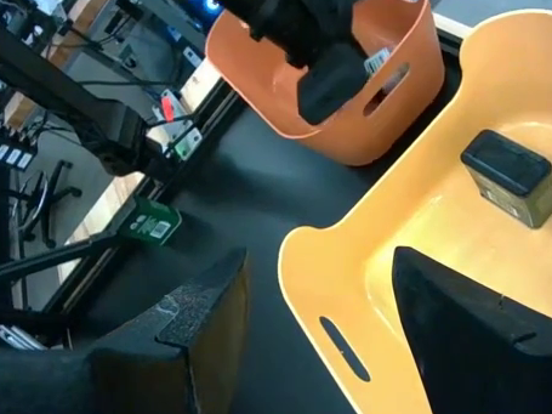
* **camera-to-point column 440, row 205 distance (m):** 0.371
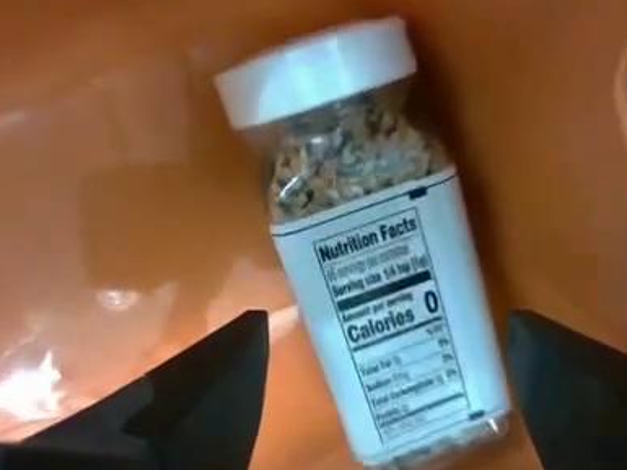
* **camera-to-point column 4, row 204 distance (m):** 0.139
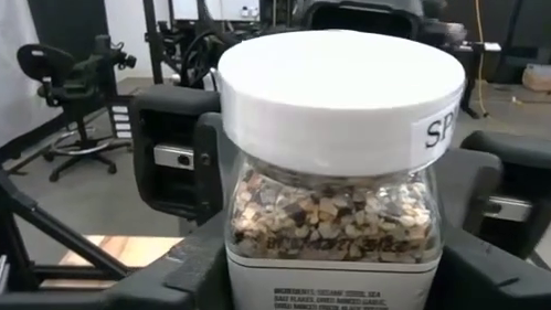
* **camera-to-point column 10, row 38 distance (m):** 2.943
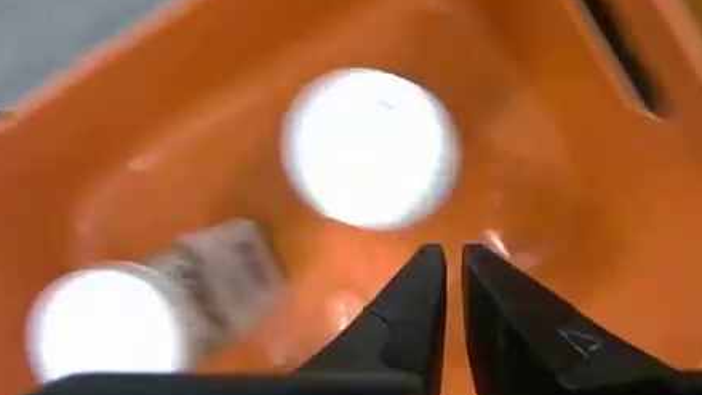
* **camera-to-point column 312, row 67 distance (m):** 0.252
